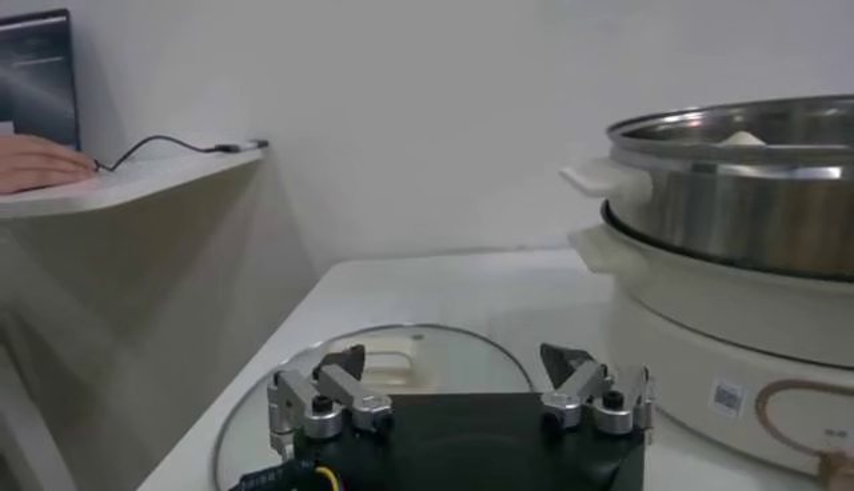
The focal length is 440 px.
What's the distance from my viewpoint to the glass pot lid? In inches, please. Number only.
15.5

